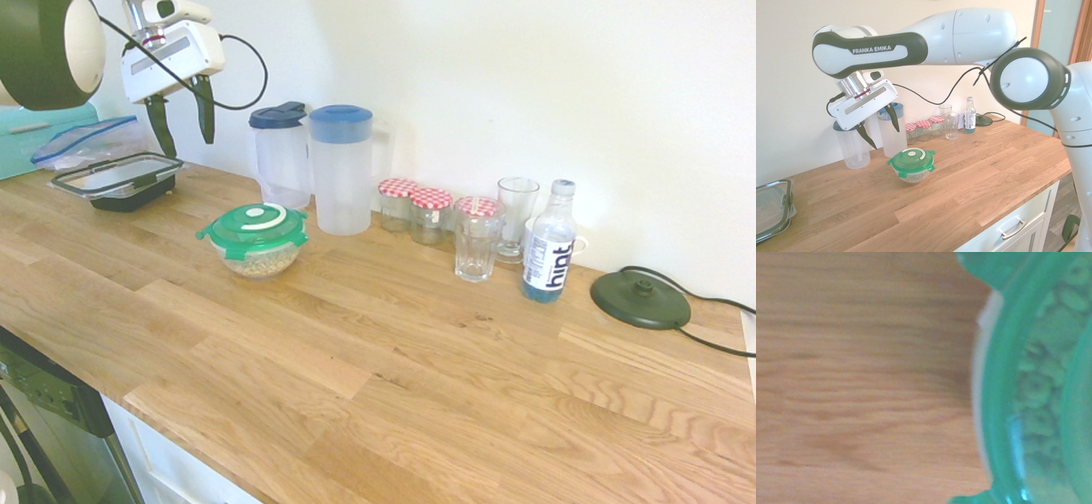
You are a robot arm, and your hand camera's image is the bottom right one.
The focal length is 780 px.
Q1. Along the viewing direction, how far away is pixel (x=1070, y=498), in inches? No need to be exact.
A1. 10 inches

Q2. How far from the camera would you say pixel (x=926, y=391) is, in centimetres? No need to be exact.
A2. 36 centimetres

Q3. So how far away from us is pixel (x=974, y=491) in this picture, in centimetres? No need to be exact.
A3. 38 centimetres

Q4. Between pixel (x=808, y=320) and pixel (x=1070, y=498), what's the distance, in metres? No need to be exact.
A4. 0.14 metres

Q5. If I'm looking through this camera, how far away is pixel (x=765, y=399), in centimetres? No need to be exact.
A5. 34 centimetres

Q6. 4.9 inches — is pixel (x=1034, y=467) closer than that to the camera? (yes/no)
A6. no

